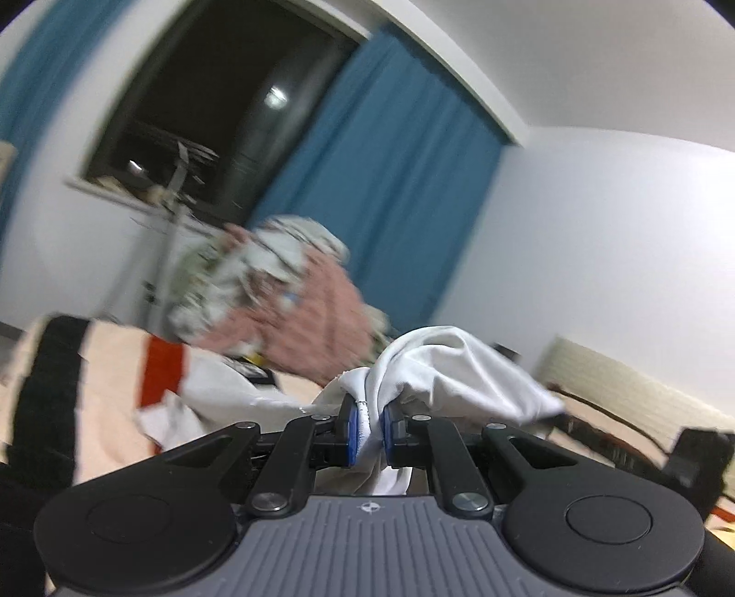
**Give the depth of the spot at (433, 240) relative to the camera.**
88.3 in

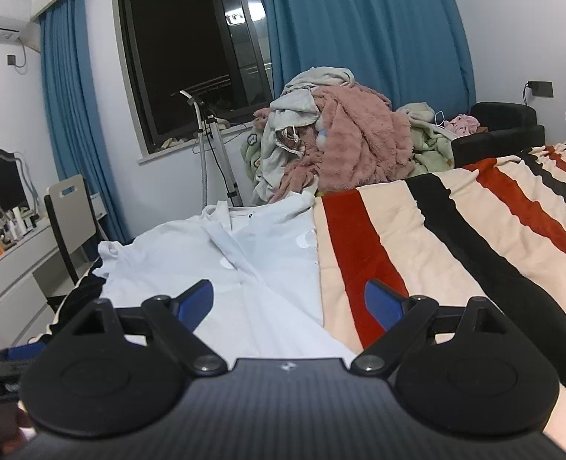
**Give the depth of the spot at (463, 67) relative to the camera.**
55.3 in

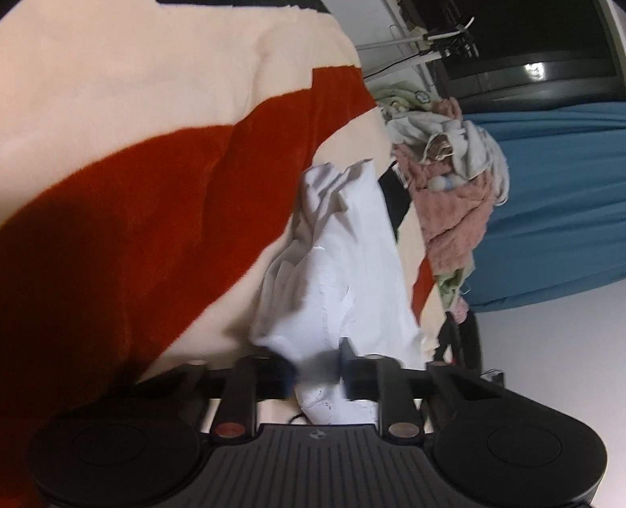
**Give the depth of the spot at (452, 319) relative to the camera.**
50.7 in

